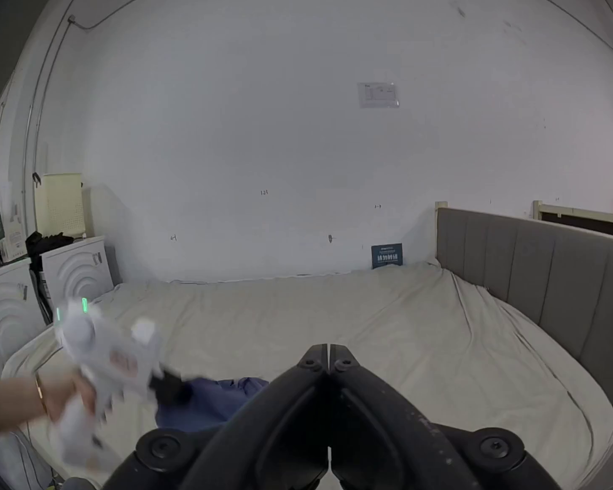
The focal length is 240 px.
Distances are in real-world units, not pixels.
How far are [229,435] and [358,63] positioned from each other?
5.017ft

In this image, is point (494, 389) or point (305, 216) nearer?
point (494, 389)

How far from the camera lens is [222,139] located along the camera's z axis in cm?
124.5

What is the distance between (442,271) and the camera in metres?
0.961

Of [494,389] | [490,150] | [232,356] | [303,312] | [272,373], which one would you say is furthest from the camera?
[490,150]

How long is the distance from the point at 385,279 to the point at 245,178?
0.913m

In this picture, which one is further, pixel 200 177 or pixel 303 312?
pixel 200 177

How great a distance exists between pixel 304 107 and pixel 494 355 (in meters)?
1.356

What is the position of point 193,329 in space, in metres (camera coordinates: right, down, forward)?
(-0.396, 0.290, 0.746)

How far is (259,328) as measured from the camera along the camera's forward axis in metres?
0.742

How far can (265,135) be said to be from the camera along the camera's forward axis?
122.0cm

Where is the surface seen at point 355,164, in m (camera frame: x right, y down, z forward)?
(0.253, -0.430, 1.208)

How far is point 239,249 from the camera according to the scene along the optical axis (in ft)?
4.447

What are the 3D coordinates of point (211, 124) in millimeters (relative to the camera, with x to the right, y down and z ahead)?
(-574, -699, 1231)

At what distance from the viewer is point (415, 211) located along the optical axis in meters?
1.222

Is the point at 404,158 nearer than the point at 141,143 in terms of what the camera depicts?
Yes

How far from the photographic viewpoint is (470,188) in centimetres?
115.7

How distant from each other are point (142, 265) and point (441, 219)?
6.247 feet

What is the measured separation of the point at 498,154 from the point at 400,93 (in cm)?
73.4

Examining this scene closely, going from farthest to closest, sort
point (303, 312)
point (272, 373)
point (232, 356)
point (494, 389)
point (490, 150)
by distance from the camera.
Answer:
point (490, 150) > point (303, 312) > point (232, 356) > point (272, 373) > point (494, 389)

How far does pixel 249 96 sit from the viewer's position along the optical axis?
1.181m

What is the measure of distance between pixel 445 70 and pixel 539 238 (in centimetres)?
124.2

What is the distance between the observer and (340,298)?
0.903 metres
